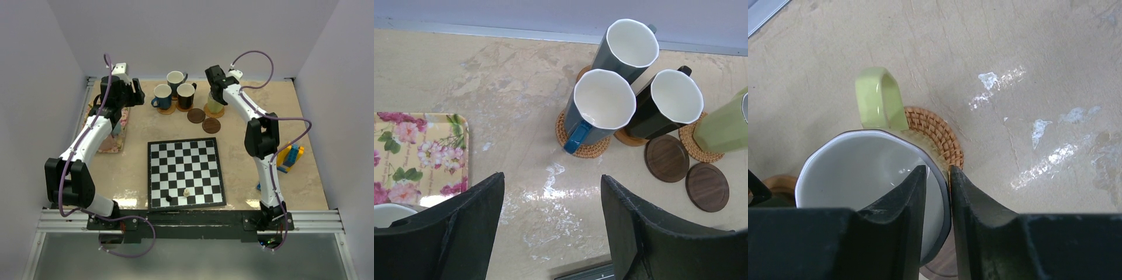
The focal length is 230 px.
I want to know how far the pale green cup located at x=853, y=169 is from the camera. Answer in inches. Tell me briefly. The pale green cup located at x=853, y=169 sits about 5.5 inches away.
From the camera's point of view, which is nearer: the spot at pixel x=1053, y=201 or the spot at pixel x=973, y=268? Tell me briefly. Should be the spot at pixel x=973, y=268.
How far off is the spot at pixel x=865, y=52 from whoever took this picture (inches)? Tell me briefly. 9.0 inches, roughly.
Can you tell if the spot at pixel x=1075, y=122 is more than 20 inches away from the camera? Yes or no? no
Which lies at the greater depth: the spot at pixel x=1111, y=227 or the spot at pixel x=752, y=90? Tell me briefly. The spot at pixel x=752, y=90 is further away.
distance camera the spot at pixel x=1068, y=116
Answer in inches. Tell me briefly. Around 8.8 inches.
